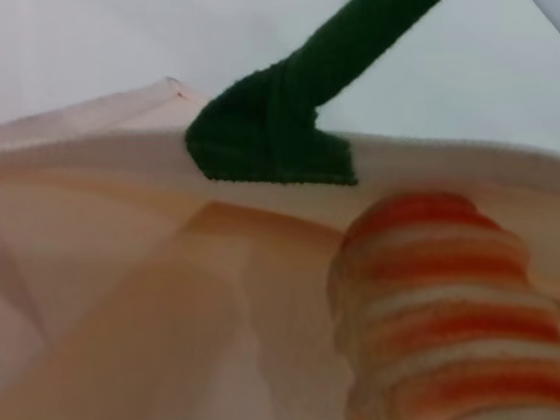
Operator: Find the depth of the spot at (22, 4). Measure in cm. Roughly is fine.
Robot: 48
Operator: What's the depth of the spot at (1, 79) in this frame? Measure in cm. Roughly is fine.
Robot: 43
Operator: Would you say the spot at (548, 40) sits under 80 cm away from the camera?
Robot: Yes.
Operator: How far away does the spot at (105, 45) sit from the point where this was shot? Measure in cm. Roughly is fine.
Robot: 47
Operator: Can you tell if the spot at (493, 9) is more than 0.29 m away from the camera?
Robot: Yes.
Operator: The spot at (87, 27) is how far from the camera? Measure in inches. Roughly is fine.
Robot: 19
